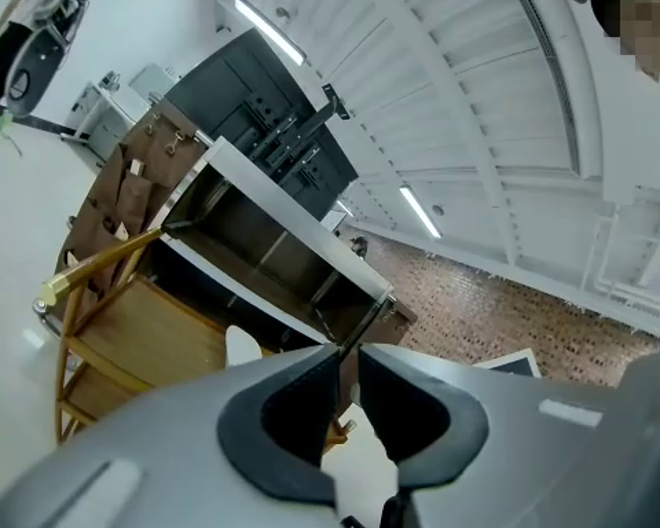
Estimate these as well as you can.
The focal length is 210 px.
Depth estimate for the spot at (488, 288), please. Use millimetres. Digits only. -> 2892
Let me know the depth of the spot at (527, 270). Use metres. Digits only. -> 2.493
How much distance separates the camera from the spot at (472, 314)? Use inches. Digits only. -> 113.2
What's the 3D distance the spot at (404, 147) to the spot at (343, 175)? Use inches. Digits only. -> 77.3
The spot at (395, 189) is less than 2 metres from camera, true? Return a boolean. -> False
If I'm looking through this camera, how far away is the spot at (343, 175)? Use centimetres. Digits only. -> 145.0
